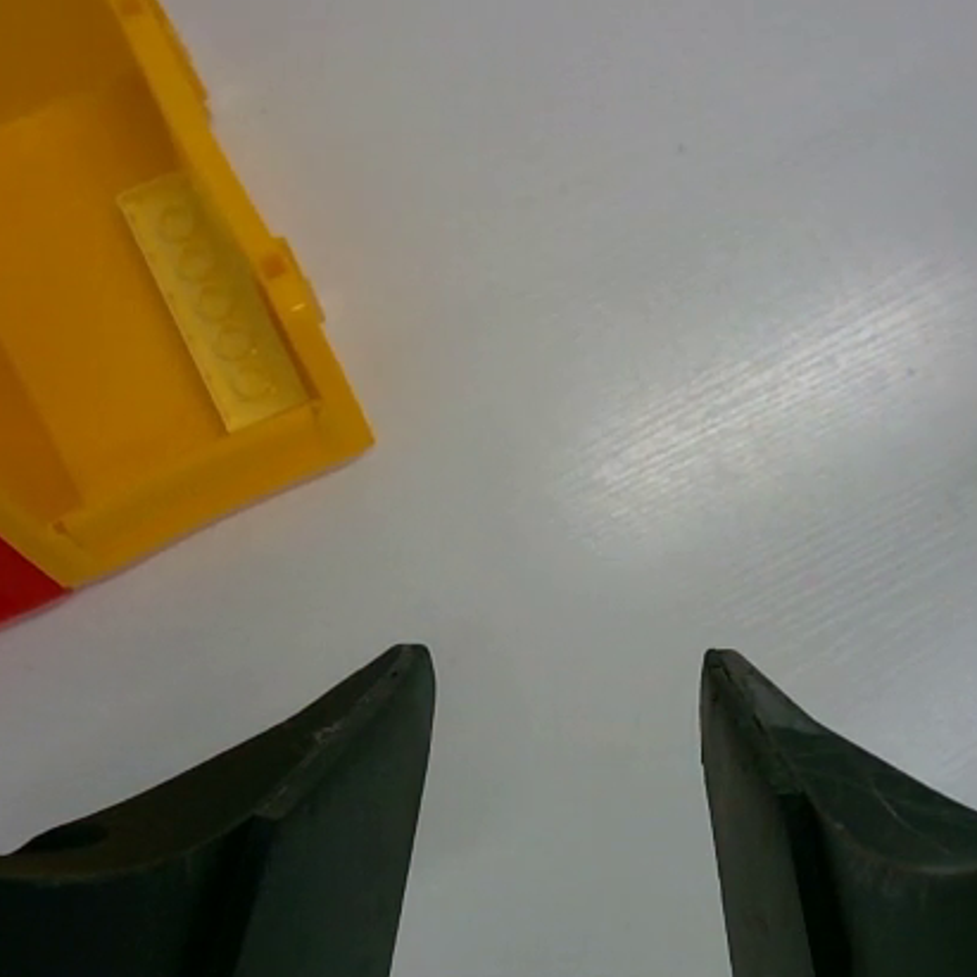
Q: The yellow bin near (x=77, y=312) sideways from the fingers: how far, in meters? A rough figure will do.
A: 0.19 m to the left
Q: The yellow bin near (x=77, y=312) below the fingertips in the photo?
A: no
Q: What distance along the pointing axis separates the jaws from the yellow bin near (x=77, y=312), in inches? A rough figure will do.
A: approx. 8 in
